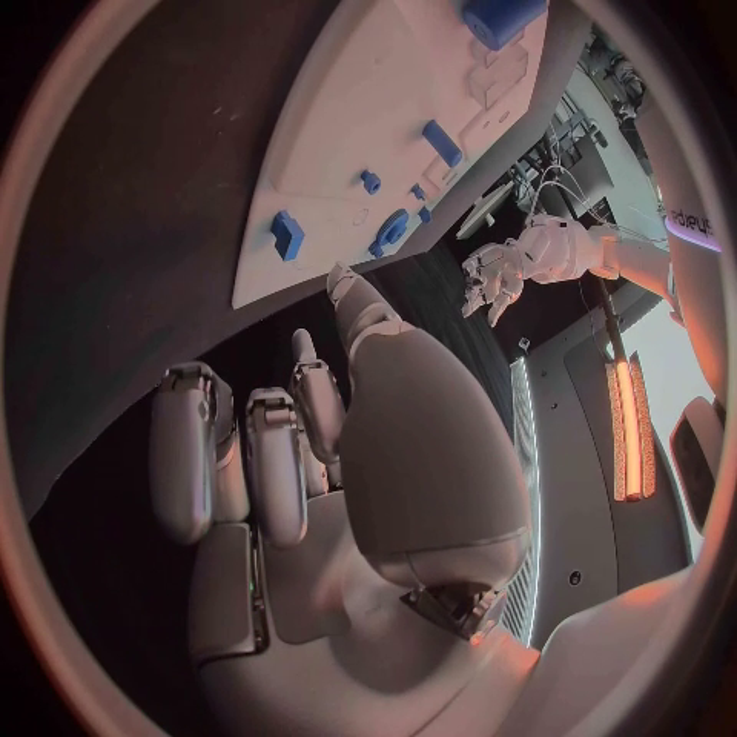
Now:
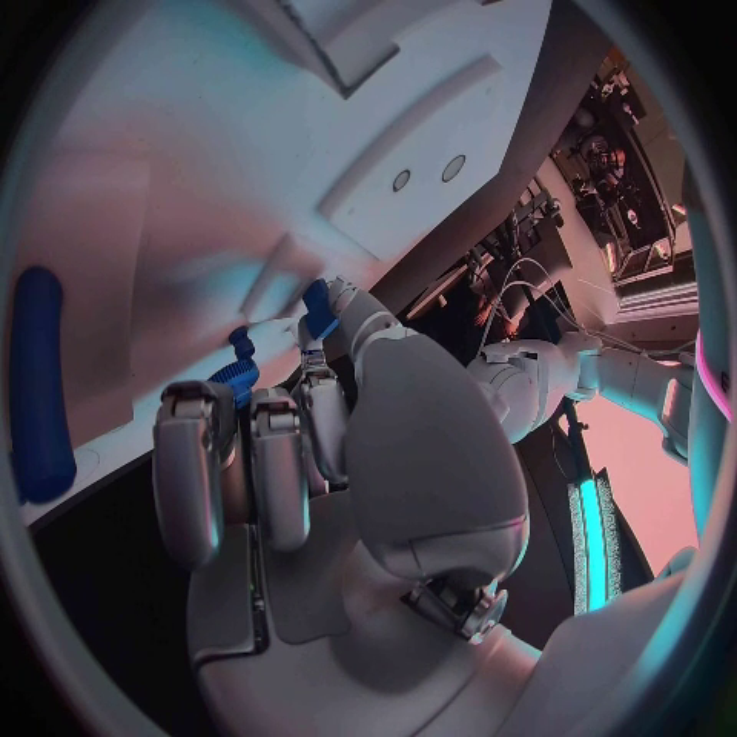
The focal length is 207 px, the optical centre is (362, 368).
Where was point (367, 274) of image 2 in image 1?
[461, 169]
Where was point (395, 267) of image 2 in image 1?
[469, 170]
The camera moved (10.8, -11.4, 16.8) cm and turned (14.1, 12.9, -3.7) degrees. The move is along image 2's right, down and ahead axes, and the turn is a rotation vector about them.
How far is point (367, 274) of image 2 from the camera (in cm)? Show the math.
In image 1: (461, 169)
Lens distortion: too large to triangulate
Estimated depth ≈ 19.1 cm
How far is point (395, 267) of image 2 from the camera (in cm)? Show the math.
In image 1: (469, 170)
Lens distortion: too large to triangulate
Estimated depth ≈ 25.2 cm
